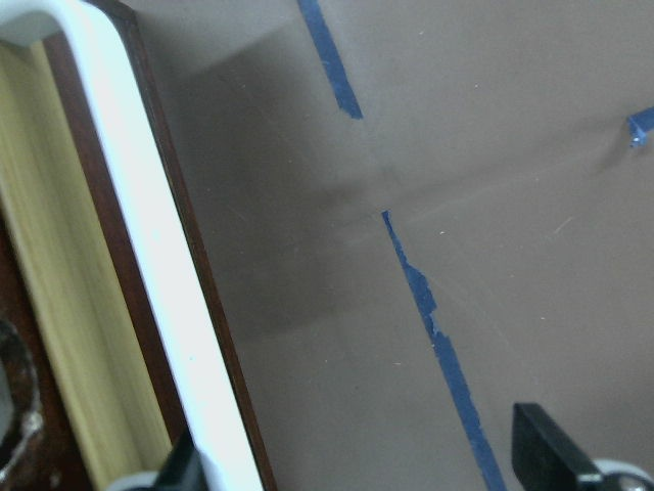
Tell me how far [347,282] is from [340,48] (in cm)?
12.7

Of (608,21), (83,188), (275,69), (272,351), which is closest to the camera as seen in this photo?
(83,188)

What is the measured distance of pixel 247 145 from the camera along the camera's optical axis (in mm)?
274

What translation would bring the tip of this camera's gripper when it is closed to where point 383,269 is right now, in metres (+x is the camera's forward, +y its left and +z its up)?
(0.101, -0.018, 0.044)

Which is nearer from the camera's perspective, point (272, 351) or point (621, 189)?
point (621, 189)

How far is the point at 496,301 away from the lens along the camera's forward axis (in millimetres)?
247

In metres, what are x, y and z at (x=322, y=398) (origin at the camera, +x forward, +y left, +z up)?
(0.280, 0.004, -0.090)

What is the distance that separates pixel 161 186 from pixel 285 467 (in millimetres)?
221

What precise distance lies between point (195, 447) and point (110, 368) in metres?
0.05

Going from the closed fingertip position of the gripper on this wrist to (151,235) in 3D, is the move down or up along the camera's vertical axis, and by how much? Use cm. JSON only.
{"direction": "up", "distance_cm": 6.0}

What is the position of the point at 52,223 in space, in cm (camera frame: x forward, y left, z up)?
(14.9, 8.7, 0.7)

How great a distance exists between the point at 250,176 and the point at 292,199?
29mm

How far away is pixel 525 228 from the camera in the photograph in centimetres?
24.0

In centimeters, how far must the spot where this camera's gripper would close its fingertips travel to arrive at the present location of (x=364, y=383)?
11.4

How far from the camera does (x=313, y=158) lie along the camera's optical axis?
0.868ft

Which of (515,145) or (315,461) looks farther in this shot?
(315,461)

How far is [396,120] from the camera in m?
0.25

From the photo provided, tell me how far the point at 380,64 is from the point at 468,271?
0.12 m

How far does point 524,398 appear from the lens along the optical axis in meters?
0.25

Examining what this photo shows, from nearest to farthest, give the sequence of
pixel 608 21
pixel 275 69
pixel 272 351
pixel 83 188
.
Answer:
pixel 83 188, pixel 608 21, pixel 275 69, pixel 272 351

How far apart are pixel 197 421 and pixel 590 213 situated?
8.01 inches

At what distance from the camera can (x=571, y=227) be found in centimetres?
23.4

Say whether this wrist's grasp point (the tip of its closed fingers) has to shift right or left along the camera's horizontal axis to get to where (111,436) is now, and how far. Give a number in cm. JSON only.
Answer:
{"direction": "left", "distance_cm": 7.8}

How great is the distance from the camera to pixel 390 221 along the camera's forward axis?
0.26m

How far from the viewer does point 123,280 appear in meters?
0.17

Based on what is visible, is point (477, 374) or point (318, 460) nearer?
point (477, 374)

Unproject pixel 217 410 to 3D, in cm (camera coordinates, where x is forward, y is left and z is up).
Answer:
(12.4, 2.9, -4.3)
